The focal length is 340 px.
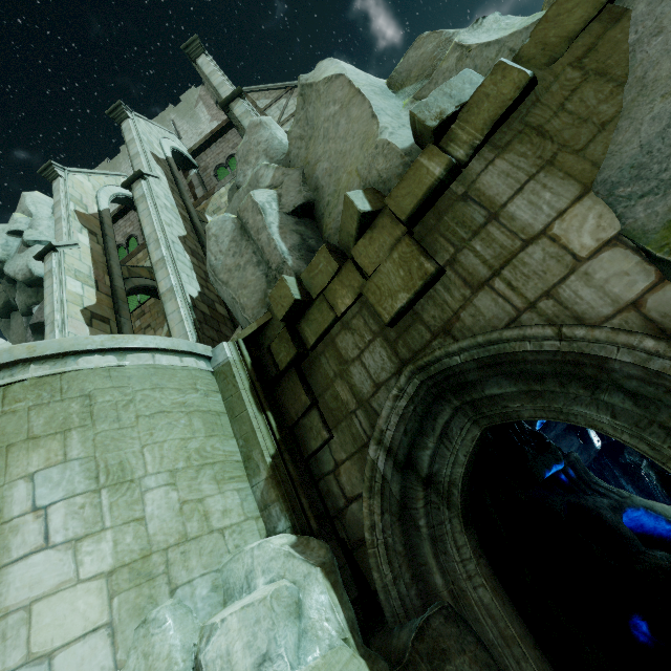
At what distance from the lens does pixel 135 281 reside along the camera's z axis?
50.7ft

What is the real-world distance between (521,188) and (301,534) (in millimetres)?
4634

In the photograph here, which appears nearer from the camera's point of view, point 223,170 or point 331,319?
point 331,319

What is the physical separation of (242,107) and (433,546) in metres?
12.8

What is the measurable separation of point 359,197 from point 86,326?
11.0 metres

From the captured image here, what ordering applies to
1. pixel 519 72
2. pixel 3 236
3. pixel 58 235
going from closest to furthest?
pixel 519 72, pixel 58 235, pixel 3 236

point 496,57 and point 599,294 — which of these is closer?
point 599,294

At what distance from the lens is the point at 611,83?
3.03 meters

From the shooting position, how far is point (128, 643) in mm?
2803

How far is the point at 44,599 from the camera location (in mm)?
2811

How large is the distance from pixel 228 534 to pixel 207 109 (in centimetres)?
3123

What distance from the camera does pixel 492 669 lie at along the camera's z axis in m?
3.47

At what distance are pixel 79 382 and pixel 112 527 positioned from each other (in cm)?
181

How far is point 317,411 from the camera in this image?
16.5ft

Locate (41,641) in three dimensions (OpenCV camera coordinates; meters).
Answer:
(-2.33, 2.42, 2.66)

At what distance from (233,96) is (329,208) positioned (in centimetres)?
835

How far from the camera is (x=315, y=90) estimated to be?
21.7 feet

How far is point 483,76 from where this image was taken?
413cm

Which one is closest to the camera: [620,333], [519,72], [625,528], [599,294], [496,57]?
[620,333]

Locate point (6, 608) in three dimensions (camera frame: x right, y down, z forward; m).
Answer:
(-2.68, 2.23, 2.74)

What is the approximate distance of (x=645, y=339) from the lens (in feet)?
8.56

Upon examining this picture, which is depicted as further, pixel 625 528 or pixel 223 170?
pixel 223 170

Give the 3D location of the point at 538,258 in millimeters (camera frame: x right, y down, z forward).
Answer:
(1986, -755, 3285)
